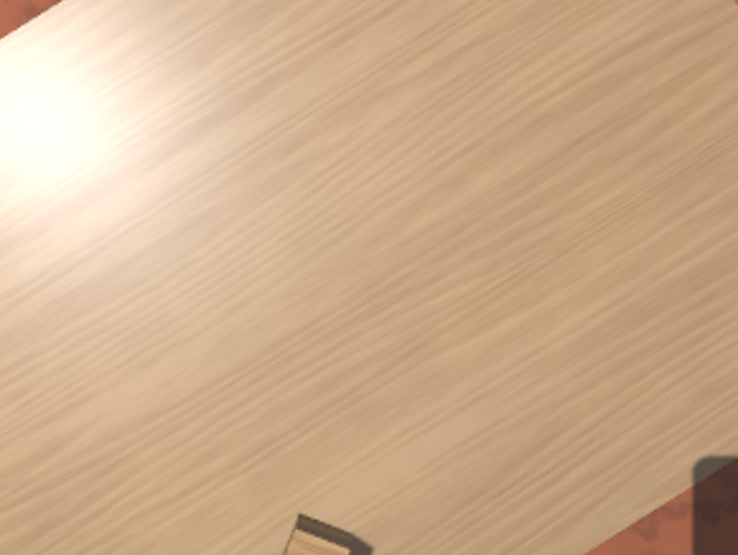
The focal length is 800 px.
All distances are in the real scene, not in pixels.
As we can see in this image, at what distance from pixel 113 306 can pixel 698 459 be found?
22.8cm

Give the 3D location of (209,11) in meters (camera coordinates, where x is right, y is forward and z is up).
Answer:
(-0.058, 0.298, 0.096)

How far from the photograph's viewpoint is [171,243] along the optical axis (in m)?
0.30

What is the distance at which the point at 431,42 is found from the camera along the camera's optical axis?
30.1 centimetres

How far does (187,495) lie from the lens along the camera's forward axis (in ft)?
0.97

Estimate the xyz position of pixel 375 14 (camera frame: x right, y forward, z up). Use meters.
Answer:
(0.002, 0.300, 0.096)

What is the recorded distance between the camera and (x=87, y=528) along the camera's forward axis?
29.5 centimetres

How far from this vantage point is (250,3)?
0.30 metres

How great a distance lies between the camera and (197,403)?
11.68 inches

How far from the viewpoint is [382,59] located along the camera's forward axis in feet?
0.98

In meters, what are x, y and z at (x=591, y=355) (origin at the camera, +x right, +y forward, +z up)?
(0.084, 0.302, -0.029)

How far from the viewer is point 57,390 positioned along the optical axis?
295 millimetres

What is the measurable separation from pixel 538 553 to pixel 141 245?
0.19m

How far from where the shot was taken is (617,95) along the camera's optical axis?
30.3 cm
